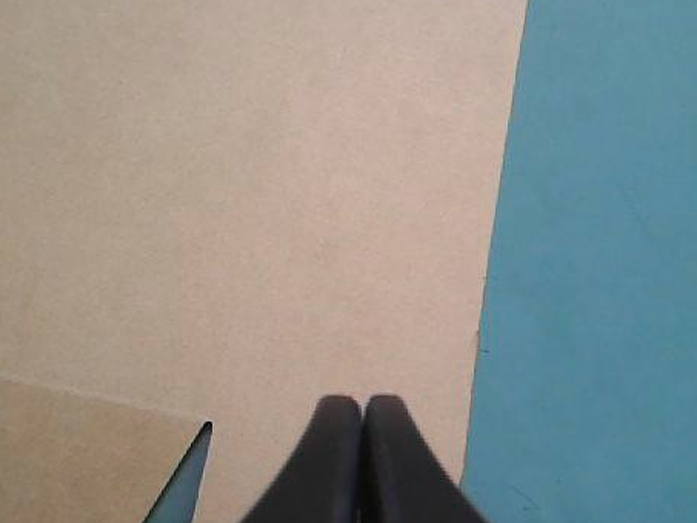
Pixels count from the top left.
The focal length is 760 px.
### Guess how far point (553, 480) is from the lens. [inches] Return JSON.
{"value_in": 12.2}

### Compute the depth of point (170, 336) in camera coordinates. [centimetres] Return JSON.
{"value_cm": 30.7}

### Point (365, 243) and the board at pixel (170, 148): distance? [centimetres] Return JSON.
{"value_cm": 9.7}

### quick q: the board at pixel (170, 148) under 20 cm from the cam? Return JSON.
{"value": false}

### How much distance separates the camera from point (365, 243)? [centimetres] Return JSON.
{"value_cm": 33.5}

